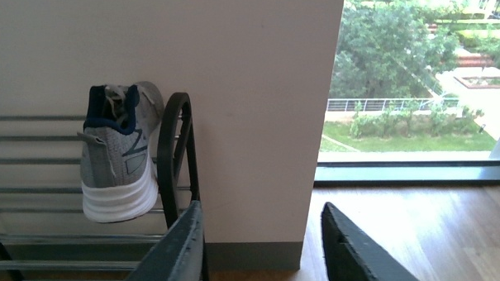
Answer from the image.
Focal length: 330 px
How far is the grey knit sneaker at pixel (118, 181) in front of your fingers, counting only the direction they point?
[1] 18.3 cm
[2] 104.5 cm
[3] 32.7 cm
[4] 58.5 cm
1
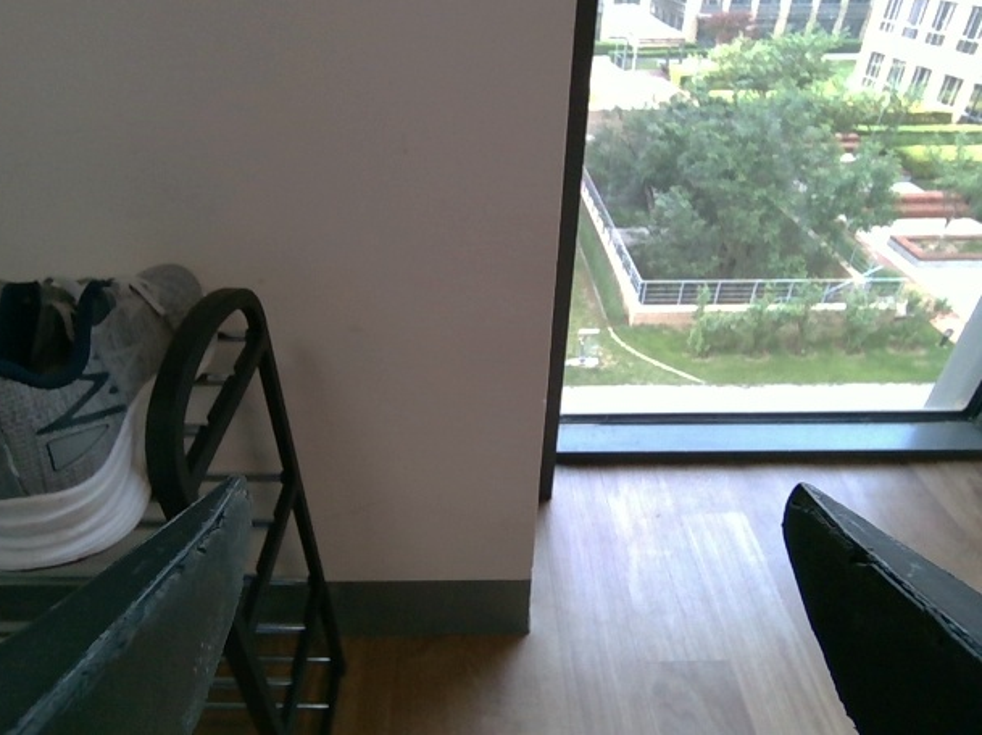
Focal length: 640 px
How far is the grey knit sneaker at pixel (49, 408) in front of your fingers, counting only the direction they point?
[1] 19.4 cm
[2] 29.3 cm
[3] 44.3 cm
1
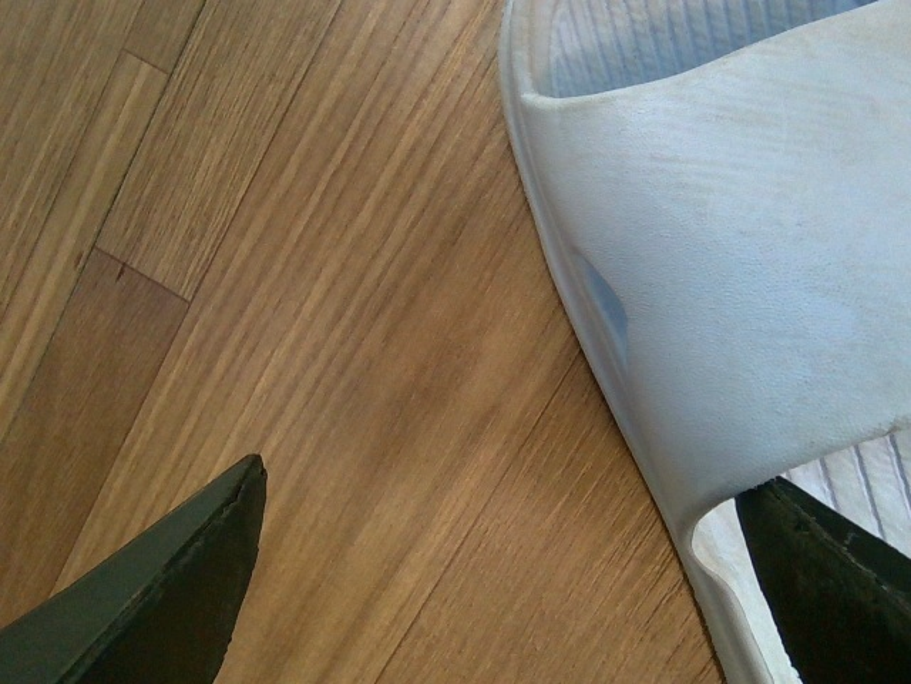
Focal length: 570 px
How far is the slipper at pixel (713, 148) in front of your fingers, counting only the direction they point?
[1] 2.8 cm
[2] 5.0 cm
1
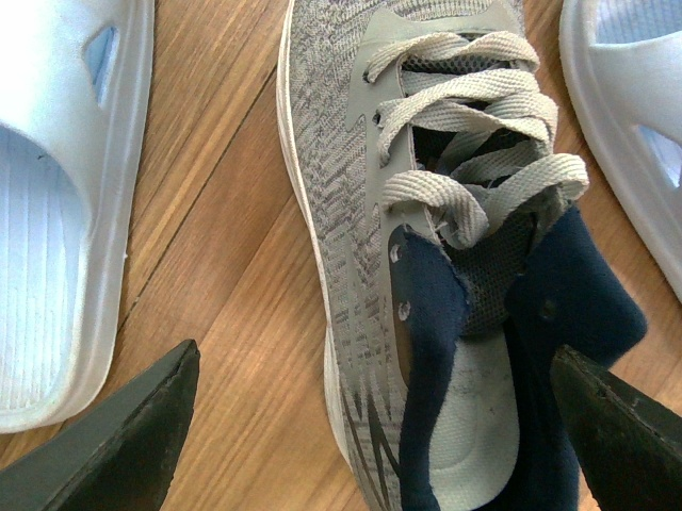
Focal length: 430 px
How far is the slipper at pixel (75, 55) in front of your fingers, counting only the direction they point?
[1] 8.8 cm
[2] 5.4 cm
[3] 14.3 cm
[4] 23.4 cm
1
